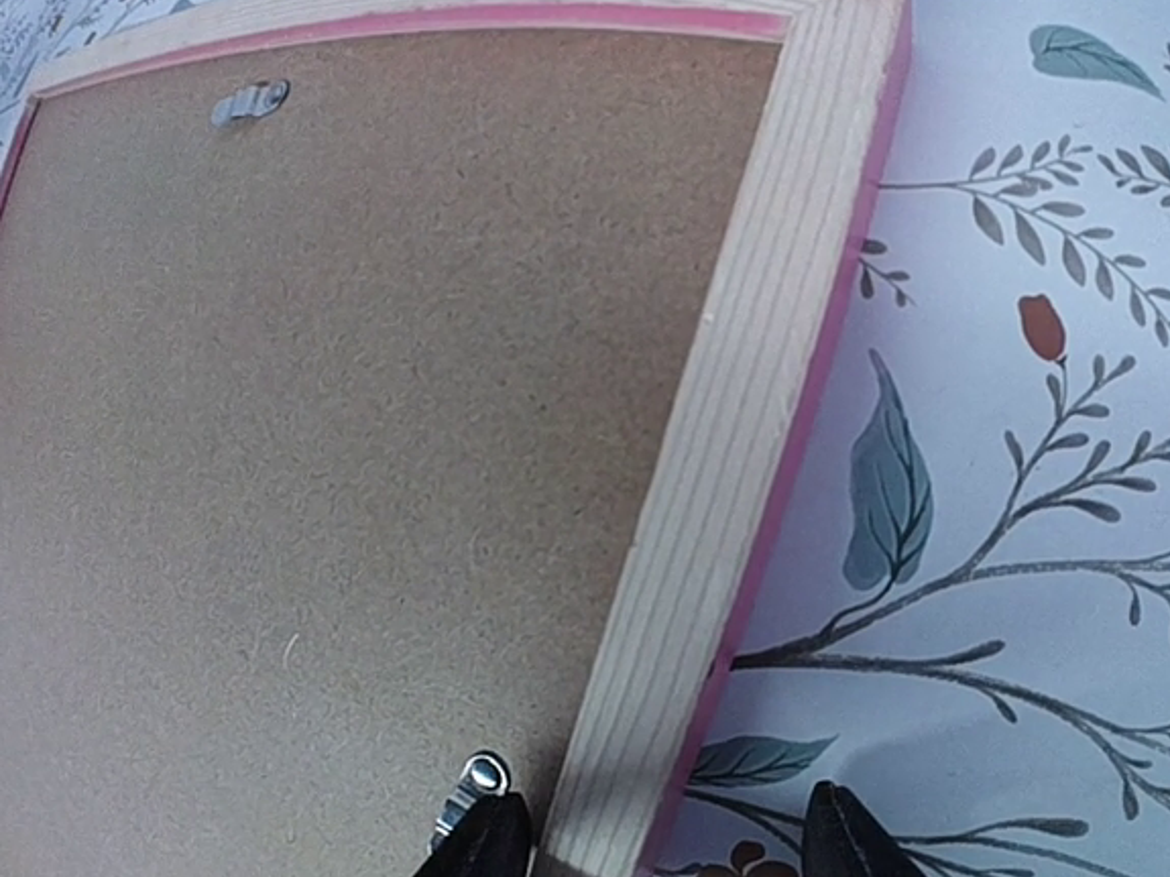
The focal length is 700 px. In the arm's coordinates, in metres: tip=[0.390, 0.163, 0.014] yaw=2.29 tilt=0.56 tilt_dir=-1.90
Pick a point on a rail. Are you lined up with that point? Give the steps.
Rail: at (743, 436)
Spot straight below the gripper: (666, 822)
Error right in the picture: about 0.013 m
Error up in the picture: about 0.057 m
Picture right, in the arm's axes = (cos(yaw), sin(yaw)) = (cos(2.29), sin(2.29)) = (-0.659, 0.752)
Picture up, in the arm's axes = (-sin(yaw), cos(yaw)) = (-0.752, -0.659)
Move = error right * picture right + error up * picture up = 0.013 * (-0.659, 0.752) + 0.057 * (-0.752, -0.659) = (-0.051, -0.028) m
Target = tip + move = (0.390, 0.163) + (-0.051, -0.028) = (0.339, 0.135) m
Distance to move = sqrt((-0.051)^2 + (-0.028)^2) = 0.058 m
Lined up (within 0.02 m)? 0.058 >= 0.02, so no
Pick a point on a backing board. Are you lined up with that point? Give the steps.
Backing board: at (348, 436)
Spot straight below the gripper: (666, 822)
Error right in the picture: about -0.061 m
Error up in the picture: about 0.061 m
Picture right, in the arm's axes = (cos(yaw), sin(yaw)) = (cos(2.29), sin(2.29)) = (-0.659, 0.752)
Picture up, in the arm's axes = (-sin(yaw), cos(yaw)) = (-0.752, -0.659)
Move = error right * picture right + error up * picture up = -0.061 * (-0.659, 0.752) + 0.061 * (-0.752, -0.659) = (-0.006, -0.086) m
Target = tip + move = (0.390, 0.163) + (-0.006, -0.086) = (0.384, 0.077) m
Distance to move = sqrt((-0.006)^2 + (-0.086)^2) = 0.086 m
Lined up (within 0.02 m)? 0.086 >= 0.02, so no
